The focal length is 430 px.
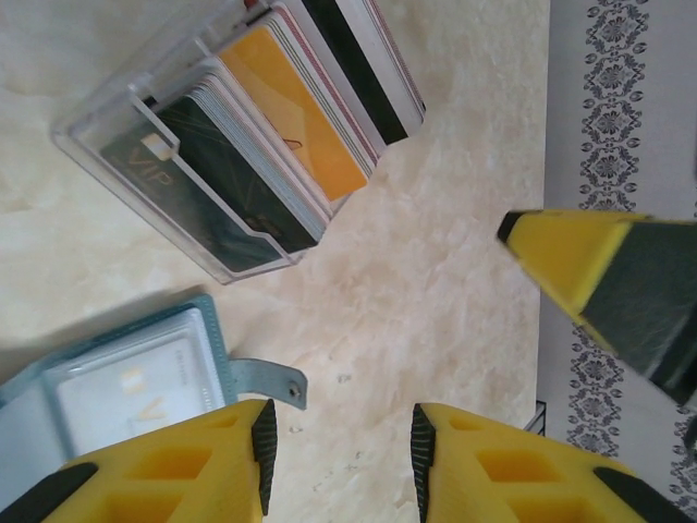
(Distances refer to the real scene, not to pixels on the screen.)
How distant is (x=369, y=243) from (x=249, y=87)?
0.17 metres

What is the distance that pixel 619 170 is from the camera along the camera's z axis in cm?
57.8

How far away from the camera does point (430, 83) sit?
1.214 feet

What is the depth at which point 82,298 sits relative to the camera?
0.598ft

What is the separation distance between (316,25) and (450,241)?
0.28 m

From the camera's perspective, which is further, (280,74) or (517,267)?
(517,267)

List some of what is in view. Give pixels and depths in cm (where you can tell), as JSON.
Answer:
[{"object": "clear plastic tray", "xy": [115, 110]}, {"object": "credit cards", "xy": [288, 110], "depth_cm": 18.4}]

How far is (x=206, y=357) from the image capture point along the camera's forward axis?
8.48 inches

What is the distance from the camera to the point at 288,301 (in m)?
0.27

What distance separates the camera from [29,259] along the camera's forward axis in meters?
0.17

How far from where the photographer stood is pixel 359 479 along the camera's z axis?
34.0 centimetres

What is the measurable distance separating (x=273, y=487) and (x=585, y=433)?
583mm

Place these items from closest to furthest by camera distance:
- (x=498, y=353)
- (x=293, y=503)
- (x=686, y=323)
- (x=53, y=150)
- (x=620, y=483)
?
(x=620, y=483) → (x=686, y=323) → (x=53, y=150) → (x=293, y=503) → (x=498, y=353)

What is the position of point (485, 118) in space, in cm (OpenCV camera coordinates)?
(15.3, -15.7, 45.4)

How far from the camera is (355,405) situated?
329 millimetres

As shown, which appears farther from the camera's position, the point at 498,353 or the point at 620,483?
the point at 498,353

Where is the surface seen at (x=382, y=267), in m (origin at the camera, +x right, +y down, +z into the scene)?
(0.033, 0.002, 0.341)
